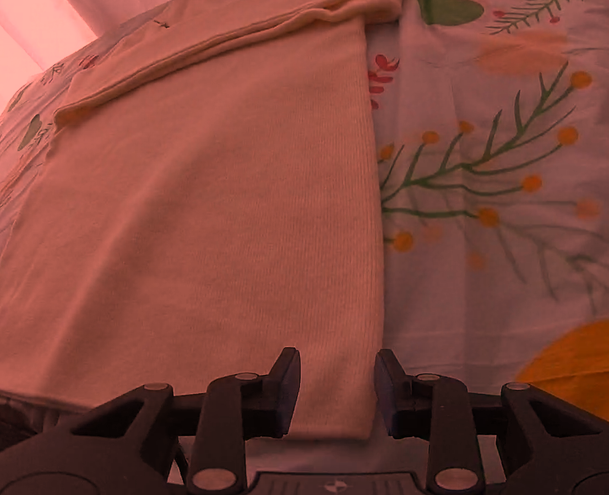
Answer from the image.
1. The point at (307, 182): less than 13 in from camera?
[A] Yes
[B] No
A
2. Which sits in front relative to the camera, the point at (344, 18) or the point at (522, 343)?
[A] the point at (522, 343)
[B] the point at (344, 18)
A
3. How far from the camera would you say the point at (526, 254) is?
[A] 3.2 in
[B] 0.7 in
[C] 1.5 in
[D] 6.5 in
D
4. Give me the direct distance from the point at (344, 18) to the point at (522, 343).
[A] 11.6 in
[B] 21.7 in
A
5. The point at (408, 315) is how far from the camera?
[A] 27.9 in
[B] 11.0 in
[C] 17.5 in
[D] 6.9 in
D
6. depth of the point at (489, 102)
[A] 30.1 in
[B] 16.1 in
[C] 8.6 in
C
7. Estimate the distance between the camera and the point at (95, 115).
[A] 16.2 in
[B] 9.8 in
A
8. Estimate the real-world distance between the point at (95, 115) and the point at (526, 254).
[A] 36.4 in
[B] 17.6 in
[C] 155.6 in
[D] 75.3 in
B
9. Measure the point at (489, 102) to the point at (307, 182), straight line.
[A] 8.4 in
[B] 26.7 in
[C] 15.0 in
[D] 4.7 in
D
